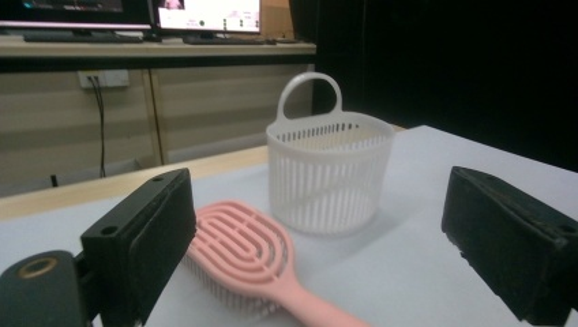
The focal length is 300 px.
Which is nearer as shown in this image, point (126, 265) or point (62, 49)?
point (126, 265)

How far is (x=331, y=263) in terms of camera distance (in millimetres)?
261

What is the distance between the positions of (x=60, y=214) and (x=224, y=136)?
134.9 cm

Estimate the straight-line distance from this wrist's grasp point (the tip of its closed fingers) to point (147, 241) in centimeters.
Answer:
6.3

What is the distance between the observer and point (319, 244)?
0.927 ft

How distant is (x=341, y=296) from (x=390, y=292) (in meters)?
0.041

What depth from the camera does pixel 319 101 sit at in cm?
153.1

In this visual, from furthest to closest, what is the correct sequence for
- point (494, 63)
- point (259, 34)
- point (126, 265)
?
point (259, 34) → point (494, 63) → point (126, 265)

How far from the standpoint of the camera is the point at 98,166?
129.1 centimetres

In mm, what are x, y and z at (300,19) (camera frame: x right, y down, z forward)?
(74, -956, 1955)

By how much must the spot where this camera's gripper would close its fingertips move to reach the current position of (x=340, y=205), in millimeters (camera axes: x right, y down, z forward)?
(37, 31, 160)

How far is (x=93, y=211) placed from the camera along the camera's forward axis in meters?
0.306

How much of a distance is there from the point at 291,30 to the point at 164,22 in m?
0.867

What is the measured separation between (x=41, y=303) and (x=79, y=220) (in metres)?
0.299

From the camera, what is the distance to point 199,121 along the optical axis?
1516 mm

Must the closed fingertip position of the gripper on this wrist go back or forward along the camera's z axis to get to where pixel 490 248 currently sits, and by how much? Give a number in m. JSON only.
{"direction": "back", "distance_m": 0.039}

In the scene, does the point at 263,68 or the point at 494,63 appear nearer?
the point at 494,63

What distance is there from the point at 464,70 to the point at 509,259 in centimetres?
115.0

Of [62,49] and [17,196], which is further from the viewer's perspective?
[62,49]

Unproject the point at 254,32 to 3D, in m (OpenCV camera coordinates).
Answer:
(-0.213, -0.800, 1.790)

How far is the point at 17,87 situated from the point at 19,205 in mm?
1007

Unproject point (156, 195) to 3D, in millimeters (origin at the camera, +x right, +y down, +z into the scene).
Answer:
(-34, 8, 75)

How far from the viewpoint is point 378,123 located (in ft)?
1.085

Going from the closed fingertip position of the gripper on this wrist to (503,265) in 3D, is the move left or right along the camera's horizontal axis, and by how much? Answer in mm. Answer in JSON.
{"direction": "right", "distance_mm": 42}

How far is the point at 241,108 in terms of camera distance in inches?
63.78

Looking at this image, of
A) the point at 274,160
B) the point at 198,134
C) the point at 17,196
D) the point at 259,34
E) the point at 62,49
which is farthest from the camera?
the point at 259,34

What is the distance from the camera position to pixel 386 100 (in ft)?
4.463
